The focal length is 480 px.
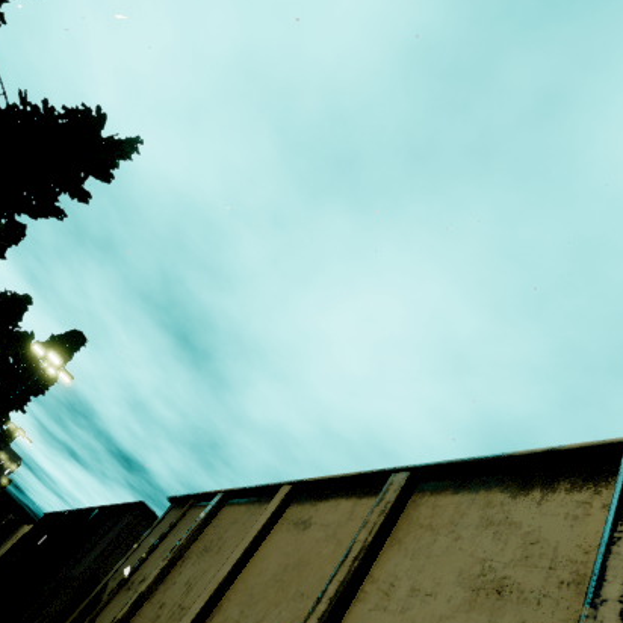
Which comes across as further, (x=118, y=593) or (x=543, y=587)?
(x=118, y=593)

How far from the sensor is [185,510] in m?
4.75

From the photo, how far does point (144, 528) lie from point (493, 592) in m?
5.83

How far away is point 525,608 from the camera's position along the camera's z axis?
5.13ft

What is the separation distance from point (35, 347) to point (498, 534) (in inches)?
967

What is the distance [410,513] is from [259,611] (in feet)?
3.29

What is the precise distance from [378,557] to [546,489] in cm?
81

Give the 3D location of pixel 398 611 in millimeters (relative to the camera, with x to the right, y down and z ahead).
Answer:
(350, 1228, 1864)

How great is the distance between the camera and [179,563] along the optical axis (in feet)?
12.3

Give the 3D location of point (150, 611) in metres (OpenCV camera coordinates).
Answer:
(-1.23, 2.31, 3.30)

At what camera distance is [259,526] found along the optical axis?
316 centimetres

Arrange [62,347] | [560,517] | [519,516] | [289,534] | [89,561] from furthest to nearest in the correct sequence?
[62,347] → [89,561] → [289,534] → [519,516] → [560,517]

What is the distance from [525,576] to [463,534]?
14.8 inches

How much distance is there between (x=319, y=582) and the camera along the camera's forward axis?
7.67 ft

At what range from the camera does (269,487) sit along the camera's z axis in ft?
11.9

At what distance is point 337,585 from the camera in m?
2.10

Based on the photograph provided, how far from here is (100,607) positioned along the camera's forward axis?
395 centimetres

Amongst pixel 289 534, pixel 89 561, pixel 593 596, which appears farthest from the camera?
pixel 89 561

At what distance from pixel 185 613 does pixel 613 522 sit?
8.67 ft

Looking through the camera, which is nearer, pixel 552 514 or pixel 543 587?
pixel 543 587

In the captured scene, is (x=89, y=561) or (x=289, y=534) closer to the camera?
(x=289, y=534)

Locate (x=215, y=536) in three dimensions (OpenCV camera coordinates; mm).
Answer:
(-801, 1885, 3731)

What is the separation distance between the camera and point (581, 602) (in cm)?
148
